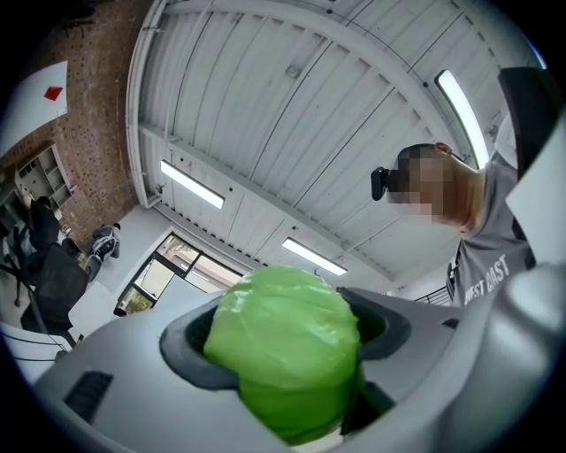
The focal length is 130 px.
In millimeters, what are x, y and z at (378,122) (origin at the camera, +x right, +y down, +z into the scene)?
(942, -1050, 977)

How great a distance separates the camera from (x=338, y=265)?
6.621ft

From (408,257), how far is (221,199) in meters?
3.382

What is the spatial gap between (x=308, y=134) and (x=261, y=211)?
4.269ft

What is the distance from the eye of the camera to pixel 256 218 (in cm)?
222.0

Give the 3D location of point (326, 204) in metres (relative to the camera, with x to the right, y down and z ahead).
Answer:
(0.565, -0.297, 1.769)

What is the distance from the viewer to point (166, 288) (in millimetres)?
1660

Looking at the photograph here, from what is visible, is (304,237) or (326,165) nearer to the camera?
(326,165)

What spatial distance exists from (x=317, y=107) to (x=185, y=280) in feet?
10.156

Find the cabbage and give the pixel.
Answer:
(285, 346)

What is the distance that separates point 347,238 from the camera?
2.083 meters

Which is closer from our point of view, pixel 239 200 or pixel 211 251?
pixel 239 200

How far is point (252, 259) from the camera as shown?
123.36 inches

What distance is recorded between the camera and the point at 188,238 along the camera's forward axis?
8.953ft

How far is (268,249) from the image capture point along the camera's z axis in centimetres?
275.2

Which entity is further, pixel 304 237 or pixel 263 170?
pixel 304 237

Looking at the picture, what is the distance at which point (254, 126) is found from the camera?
1.286 m

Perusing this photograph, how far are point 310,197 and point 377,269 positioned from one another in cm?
194.6
